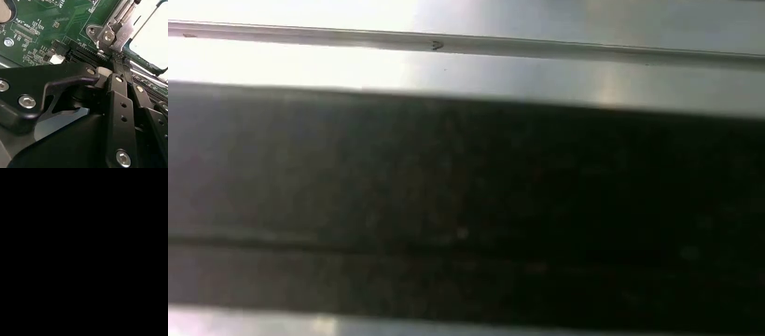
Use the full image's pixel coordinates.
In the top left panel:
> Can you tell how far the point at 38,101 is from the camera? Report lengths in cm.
7.5 centimeters.
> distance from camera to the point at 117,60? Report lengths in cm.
14.5 centimeters.
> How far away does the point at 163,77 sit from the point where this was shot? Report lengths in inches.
6.1 inches.
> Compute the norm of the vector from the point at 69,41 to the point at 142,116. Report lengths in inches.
3.4 inches.
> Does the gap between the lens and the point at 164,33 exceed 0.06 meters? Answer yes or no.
Yes.
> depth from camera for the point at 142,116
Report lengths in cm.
9.8 centimeters.
